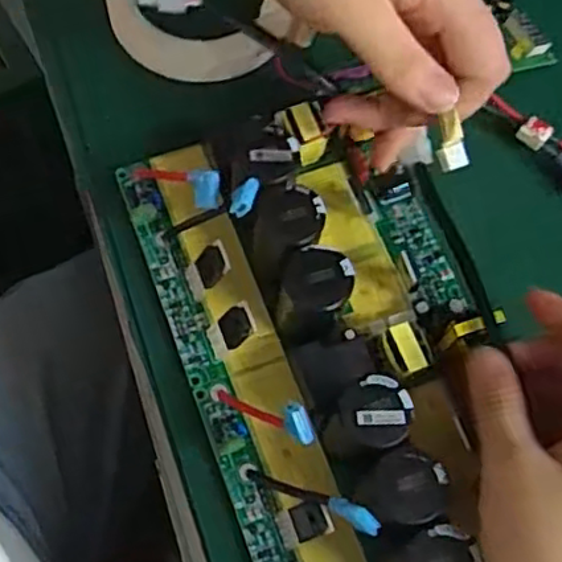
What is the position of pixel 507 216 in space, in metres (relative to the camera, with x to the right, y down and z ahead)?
(0.120, -0.034, 0.418)

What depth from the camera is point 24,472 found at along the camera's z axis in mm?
496

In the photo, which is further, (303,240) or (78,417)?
(78,417)

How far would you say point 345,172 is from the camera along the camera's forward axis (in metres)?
0.392

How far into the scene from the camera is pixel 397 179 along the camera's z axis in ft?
1.270

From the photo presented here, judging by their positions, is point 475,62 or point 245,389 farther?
point 245,389

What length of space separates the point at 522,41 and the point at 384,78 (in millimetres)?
146

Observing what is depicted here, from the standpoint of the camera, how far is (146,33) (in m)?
0.405

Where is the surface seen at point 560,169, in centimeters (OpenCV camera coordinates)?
(14.1, -5.6, 40.1)

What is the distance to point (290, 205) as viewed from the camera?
1.077 feet

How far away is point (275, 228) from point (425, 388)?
0.340ft

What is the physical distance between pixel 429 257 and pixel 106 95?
7.63 inches

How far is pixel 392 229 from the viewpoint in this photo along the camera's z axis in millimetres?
383

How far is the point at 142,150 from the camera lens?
0.405 metres

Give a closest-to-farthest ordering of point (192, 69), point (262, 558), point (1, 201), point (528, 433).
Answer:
point (528, 433), point (262, 558), point (192, 69), point (1, 201)

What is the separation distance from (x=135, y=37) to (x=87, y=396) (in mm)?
264

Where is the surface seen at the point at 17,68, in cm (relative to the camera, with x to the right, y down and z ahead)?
(-19.1, -15.4, 54.6)

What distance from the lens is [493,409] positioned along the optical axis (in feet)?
0.961

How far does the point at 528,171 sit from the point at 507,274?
5.5 centimetres

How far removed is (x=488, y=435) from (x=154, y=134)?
0.234m

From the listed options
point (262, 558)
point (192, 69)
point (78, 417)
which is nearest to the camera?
point (262, 558)

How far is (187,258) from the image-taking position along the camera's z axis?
1.201 feet

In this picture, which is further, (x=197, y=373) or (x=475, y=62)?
(x=197, y=373)
